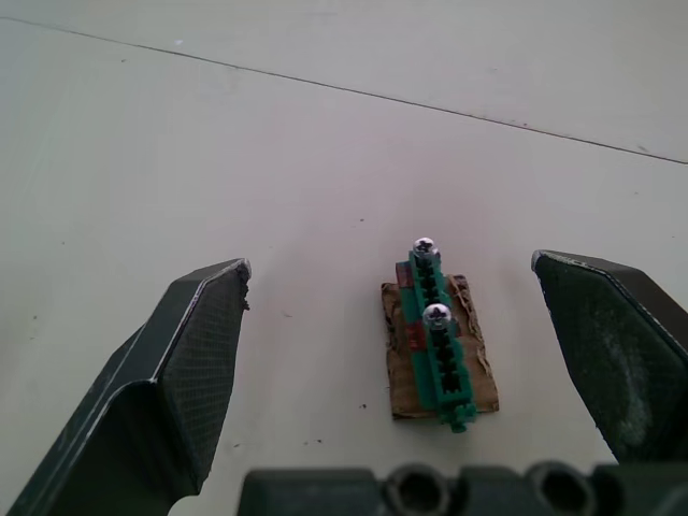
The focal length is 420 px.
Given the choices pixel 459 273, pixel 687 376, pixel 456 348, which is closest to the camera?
pixel 687 376

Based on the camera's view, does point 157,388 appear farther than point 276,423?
No

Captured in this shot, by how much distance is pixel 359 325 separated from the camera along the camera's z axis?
123mm

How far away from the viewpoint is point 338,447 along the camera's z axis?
0.342 feet

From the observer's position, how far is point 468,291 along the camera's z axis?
0.116 metres

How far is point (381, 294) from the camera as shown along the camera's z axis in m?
0.127

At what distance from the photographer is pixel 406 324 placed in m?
0.111

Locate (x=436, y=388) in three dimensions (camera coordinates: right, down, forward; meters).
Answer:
(0.022, 0.030, 0.097)

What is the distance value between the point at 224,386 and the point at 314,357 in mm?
39

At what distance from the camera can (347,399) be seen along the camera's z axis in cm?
11.1

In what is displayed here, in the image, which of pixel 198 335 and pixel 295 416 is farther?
pixel 295 416

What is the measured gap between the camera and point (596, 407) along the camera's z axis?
7.6 centimetres

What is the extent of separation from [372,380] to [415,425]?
16 mm

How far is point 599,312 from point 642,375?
1.4 centimetres

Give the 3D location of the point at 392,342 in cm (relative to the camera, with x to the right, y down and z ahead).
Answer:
(1.3, 2.3, 11.4)

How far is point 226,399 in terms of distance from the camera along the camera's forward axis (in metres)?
0.083

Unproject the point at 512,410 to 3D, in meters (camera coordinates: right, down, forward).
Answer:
(0.041, 0.037, 0.102)

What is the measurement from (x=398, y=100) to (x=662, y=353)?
0.149 metres

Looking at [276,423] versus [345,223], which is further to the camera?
[345,223]

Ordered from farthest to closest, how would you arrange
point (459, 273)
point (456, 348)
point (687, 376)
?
point (459, 273) > point (456, 348) > point (687, 376)

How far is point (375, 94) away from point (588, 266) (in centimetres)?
13.3

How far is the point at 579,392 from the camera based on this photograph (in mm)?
83

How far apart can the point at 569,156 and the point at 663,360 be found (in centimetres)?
11.2
